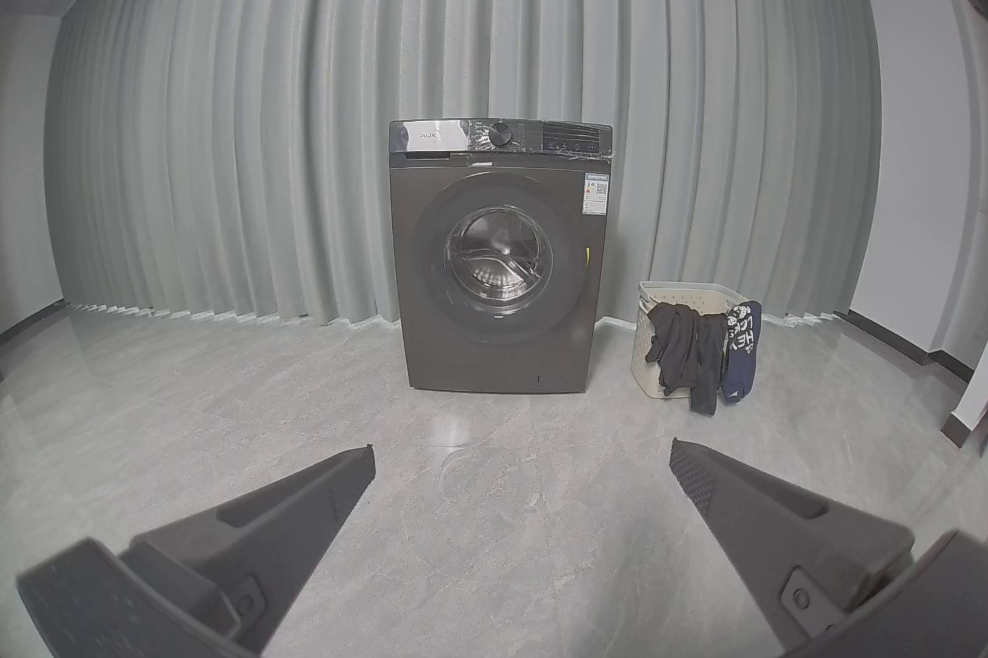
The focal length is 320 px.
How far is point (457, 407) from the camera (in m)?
0.96
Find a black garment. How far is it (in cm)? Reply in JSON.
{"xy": [687, 342], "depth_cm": 84.2}
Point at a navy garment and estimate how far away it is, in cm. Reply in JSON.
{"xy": [744, 320], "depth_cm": 85.1}
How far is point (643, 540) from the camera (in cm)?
53.7
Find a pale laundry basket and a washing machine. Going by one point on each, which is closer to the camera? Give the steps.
Pale laundry basket: pixel (707, 297), depth ≈ 111.1 cm
Washing machine: pixel (497, 203), depth ≈ 78.4 cm
Compare the depths: 78.4 < 111.1
Closer: washing machine
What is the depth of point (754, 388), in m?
1.02
